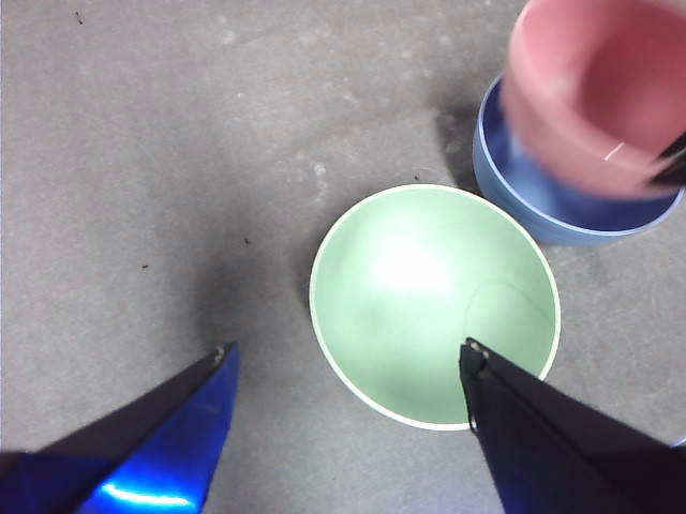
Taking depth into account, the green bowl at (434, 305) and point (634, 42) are 23.1 centimetres apart.
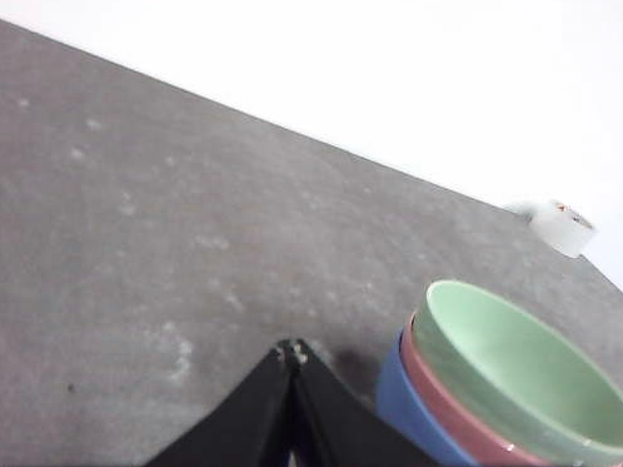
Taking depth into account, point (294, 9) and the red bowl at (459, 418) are 62.1 centimetres apart.
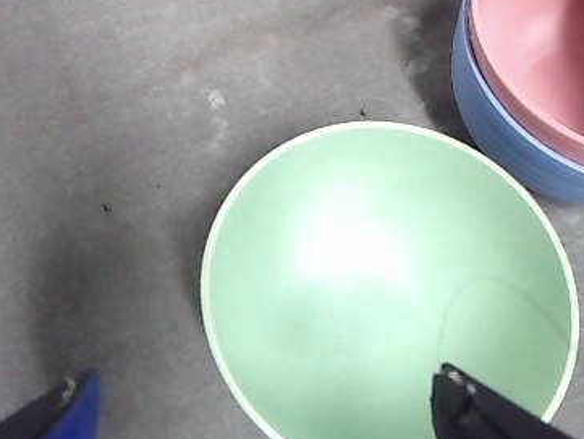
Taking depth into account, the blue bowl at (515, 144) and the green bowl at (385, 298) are 9.3 centimetres apart.
